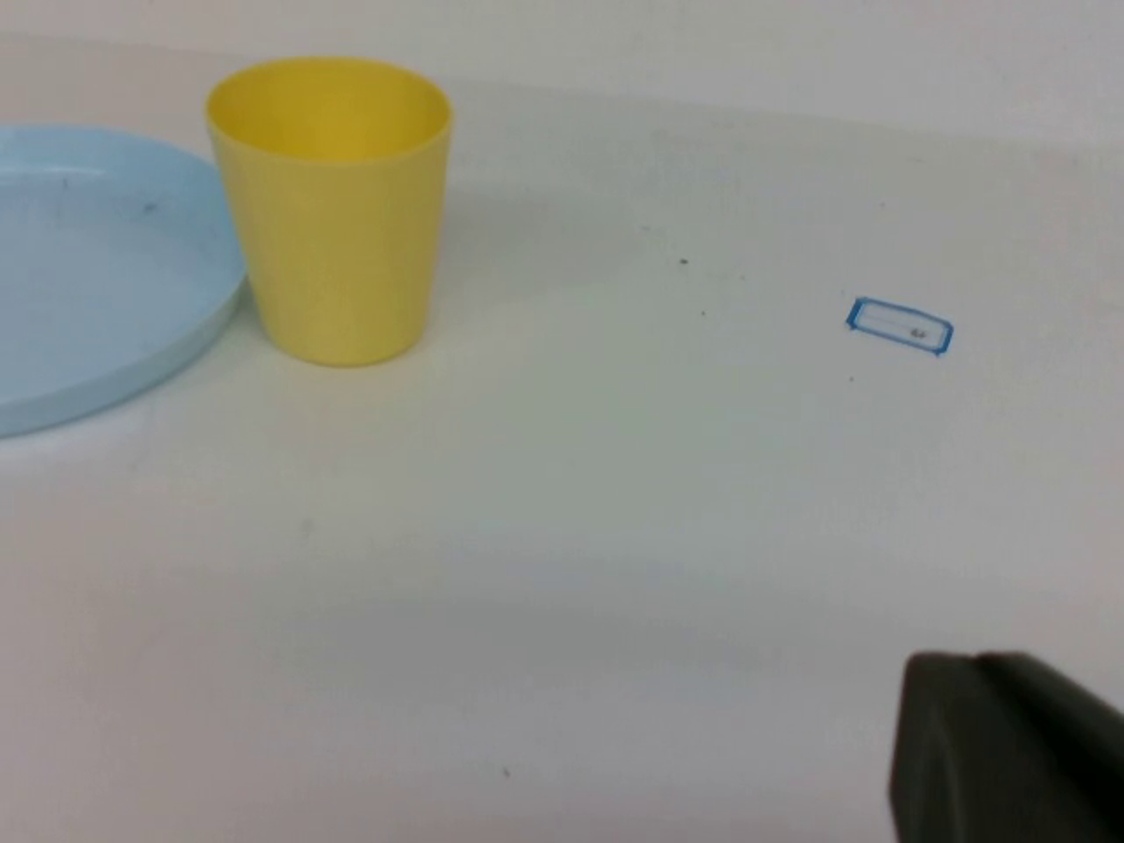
Q: gripper aperture needed for the cup? Tell me briefly.
A: The cup: about 6.8 cm.
Q: What distance separates the plate at x=97, y=283 from the cup at x=331, y=209? Answer in a sentence.
A: They're about 12.8 cm apart.
Q: What's the overall length of the cup? Answer in a sentence.
A: My estimate is 10.7 cm.
Q: What depth does the camera see the plate at? Tell me briefly.
A: Roughly 40.1 cm.
